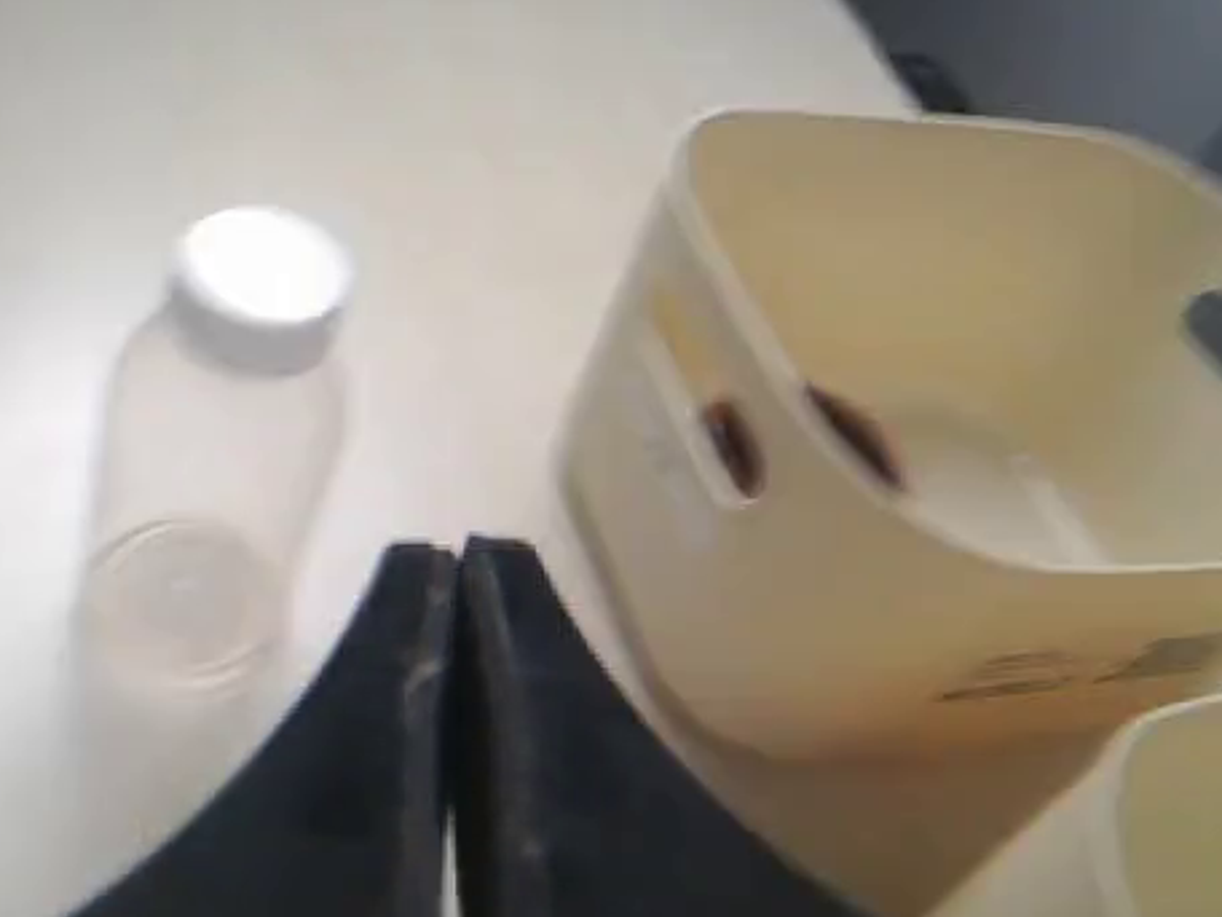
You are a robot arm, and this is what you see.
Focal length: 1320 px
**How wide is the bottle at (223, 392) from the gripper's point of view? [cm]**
I'd put it at 6 cm.

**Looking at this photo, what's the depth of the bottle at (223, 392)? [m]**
About 0.30 m from the camera.

